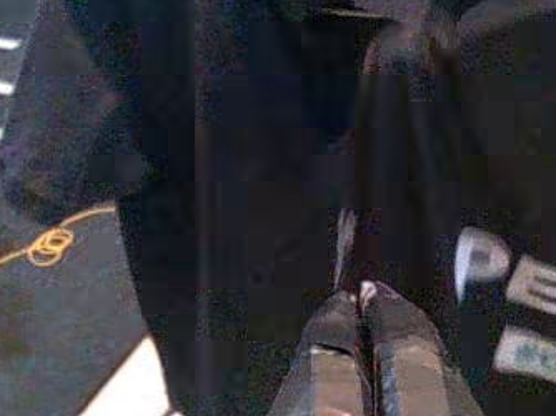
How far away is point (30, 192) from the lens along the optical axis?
19.69 inches

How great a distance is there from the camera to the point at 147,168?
535 millimetres

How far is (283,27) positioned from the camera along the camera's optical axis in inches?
17.83

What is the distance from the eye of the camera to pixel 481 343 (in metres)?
0.387

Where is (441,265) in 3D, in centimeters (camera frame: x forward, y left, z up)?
(35.9, -8.8, -3.1)

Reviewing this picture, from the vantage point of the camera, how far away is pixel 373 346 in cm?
8.8

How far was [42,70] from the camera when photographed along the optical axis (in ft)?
1.574

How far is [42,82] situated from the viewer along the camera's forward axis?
481 mm

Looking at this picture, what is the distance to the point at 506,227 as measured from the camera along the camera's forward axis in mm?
340

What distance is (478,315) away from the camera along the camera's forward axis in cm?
37.7
